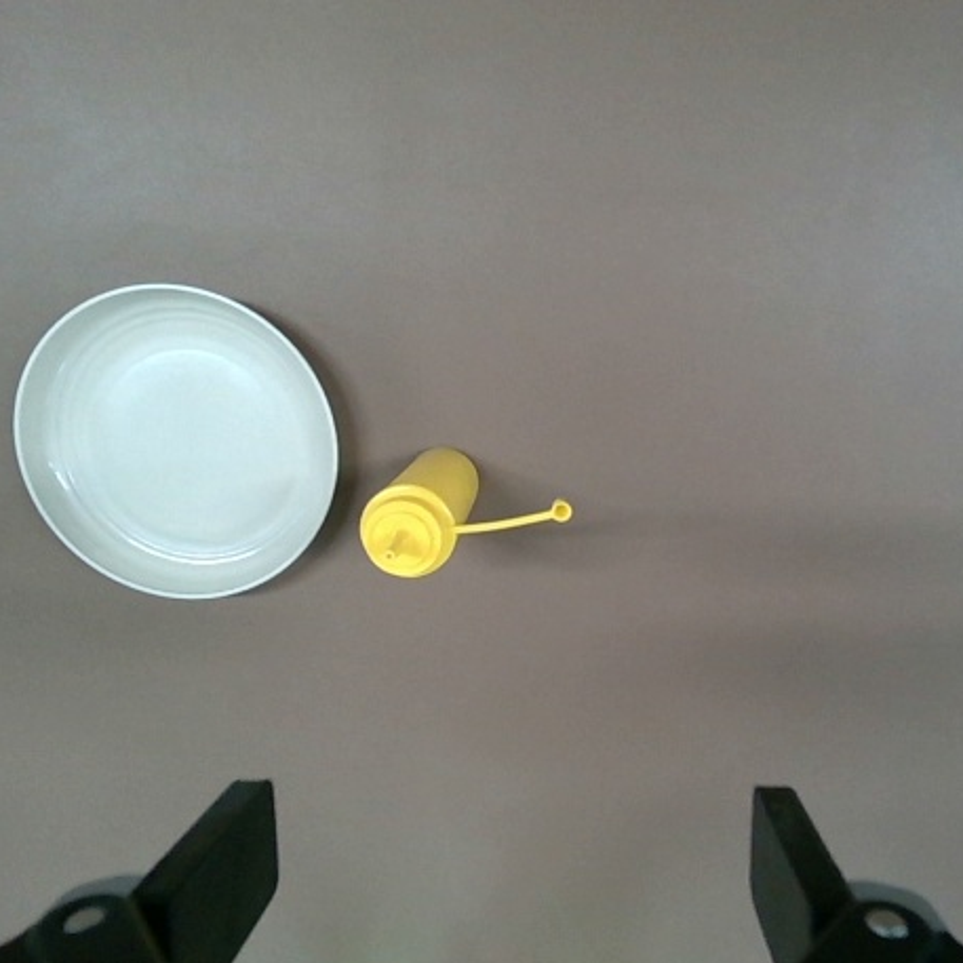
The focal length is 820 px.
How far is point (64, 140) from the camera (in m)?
0.486
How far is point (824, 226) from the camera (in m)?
0.513
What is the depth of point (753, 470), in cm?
54.6
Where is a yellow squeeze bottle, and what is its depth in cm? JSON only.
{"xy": [411, 525], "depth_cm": 39.2}
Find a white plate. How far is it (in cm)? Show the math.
Pixel: (178, 454)
Edge pixels: (15, 441), (336, 441)
Size in pixels = 336 - 15 = 321 px
Physical size ≈ 19.8 cm
Depth = focal length * physical size / size in pixels = 820 * 19.8 / 321 = 50.6 cm
